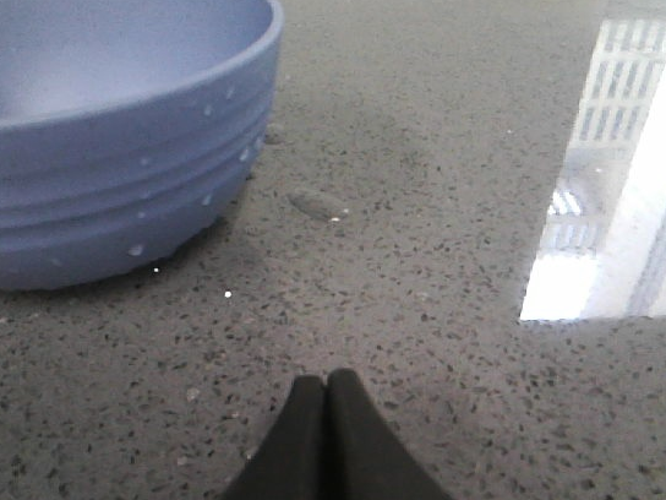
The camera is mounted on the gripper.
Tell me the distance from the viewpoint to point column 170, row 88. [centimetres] Around 13.4cm.
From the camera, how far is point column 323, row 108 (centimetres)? Around 30.9cm.
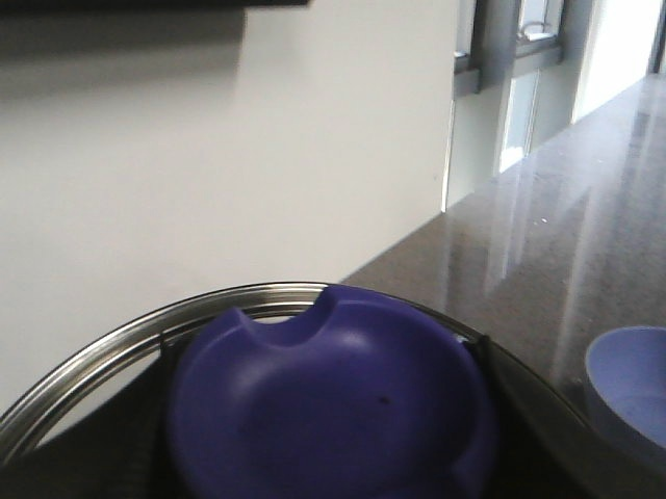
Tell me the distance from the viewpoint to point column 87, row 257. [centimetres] Around 34.4cm.
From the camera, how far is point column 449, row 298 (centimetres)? Around 56.7cm.
